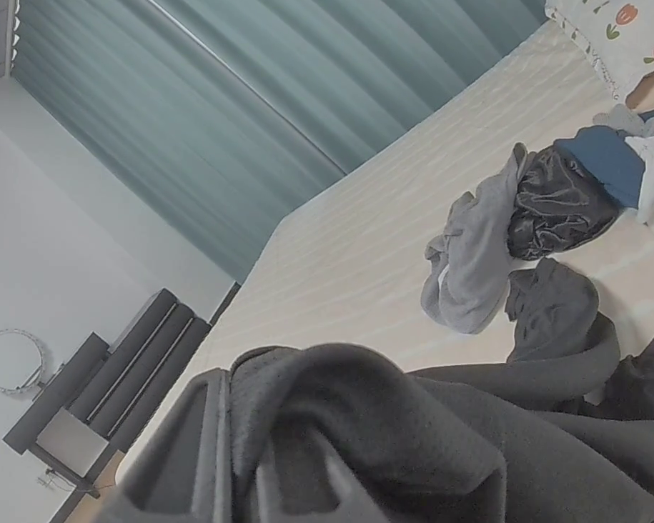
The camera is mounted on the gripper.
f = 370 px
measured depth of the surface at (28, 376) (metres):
2.194
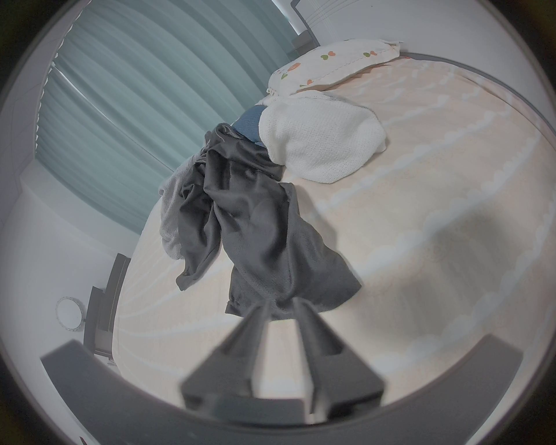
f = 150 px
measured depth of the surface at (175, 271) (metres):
0.291
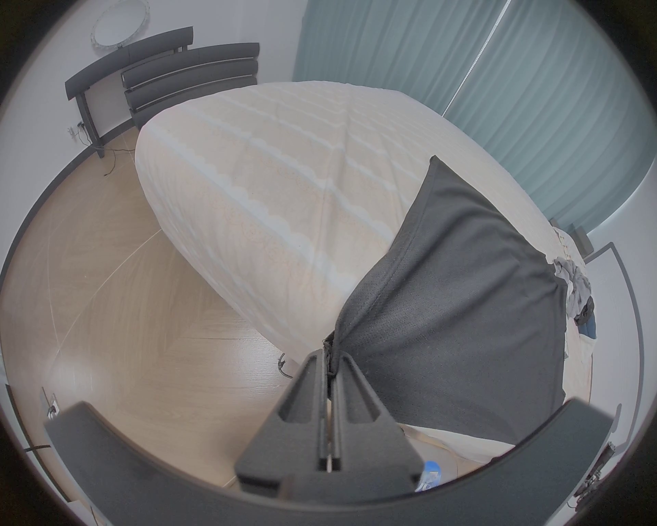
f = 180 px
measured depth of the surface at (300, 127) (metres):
0.234
